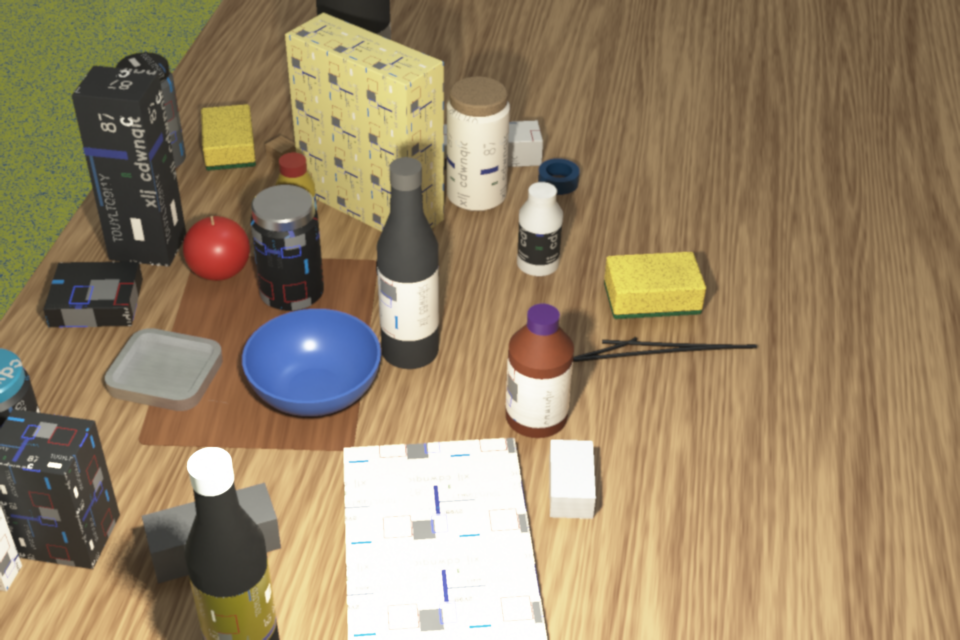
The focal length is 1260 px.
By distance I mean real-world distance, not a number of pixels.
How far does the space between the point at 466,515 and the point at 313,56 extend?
1.800 ft

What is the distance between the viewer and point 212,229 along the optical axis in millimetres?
1355

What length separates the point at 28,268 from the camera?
2.42 m

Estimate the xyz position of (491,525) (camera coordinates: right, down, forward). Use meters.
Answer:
(0.010, 0.182, 1.118)

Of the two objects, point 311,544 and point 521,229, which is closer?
point 311,544

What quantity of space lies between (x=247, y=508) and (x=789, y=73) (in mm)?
1037

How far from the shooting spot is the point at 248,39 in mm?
1791

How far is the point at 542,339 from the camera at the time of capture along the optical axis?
3.807 feet

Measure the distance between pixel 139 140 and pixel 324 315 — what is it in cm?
26.4

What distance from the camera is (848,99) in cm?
170.0

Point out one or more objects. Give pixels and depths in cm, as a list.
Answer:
- tray [164,369]: 128.3 cm
- box [130,164]: 132.2 cm

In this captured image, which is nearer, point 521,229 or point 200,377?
point 200,377

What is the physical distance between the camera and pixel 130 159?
131.7cm

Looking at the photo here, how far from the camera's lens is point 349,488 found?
1.15 meters

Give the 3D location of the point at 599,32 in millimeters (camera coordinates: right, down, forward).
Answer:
(173, -416, 1825)

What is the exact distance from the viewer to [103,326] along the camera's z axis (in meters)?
1.33

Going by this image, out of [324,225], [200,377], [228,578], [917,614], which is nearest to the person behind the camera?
[228,578]

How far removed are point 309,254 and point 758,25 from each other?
873 millimetres
